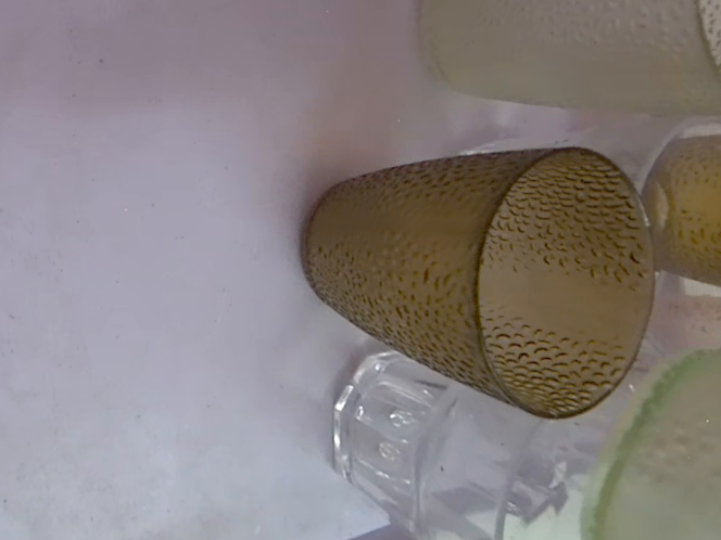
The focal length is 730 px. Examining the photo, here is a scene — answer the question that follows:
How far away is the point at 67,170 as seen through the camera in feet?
0.782

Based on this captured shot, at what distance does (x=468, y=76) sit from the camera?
1.105ft

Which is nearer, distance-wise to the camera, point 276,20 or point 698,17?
point 698,17

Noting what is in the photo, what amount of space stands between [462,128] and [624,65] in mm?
85

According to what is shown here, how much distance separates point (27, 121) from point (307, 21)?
0.407 ft

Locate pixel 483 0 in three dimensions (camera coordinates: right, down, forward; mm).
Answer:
(45, -102, 318)

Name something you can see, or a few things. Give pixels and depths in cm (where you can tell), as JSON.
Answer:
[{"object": "olive-brown glass", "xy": [482, 274]}, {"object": "tray", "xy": [67, 217], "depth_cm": 24.1}]

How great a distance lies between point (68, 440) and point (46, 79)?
0.122 m

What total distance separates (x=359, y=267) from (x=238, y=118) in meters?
0.069

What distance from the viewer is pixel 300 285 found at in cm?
31.0

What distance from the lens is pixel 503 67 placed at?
0.320 m

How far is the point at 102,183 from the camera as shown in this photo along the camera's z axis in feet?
0.814

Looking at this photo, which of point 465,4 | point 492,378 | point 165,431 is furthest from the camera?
point 465,4

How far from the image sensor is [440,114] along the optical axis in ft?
1.150

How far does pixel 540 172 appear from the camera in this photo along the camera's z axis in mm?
249

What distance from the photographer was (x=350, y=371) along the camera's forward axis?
333mm

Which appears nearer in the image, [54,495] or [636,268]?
[54,495]

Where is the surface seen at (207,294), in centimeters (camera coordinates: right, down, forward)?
(-5.8, 0.9, 28.3)
